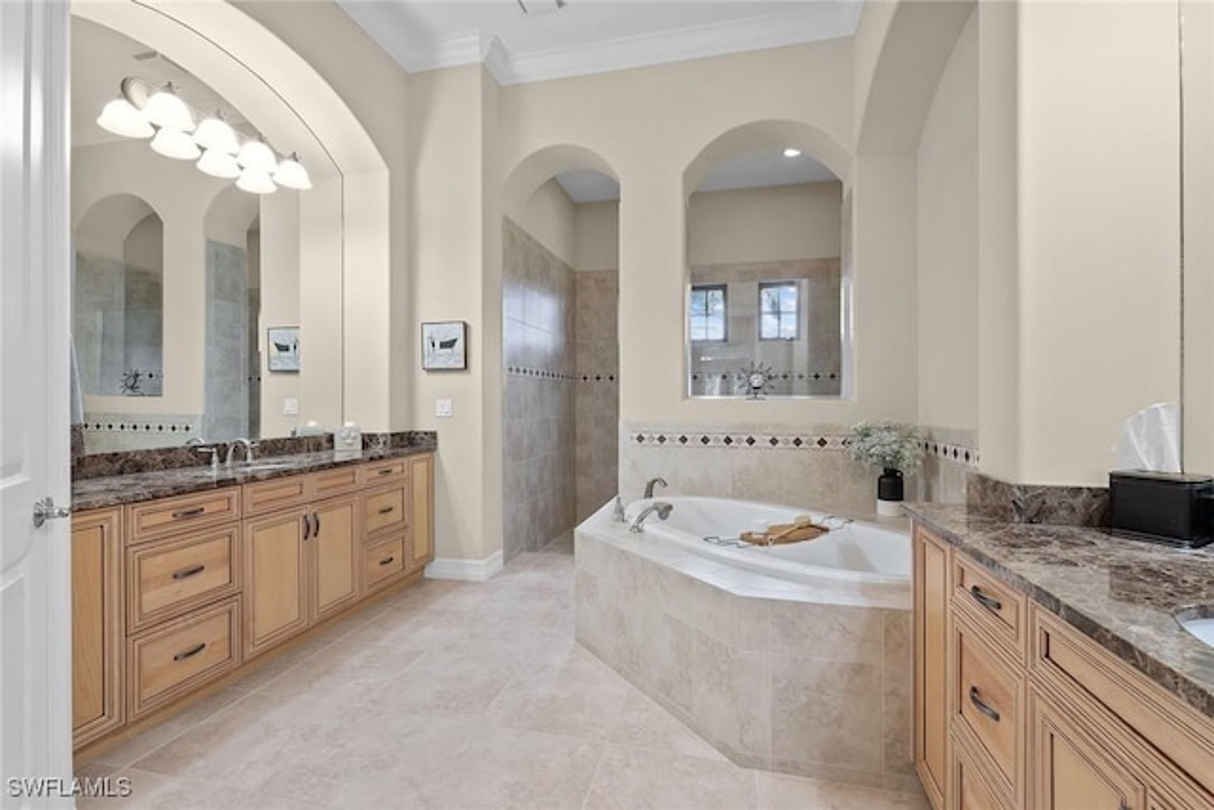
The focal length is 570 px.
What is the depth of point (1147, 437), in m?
1.354
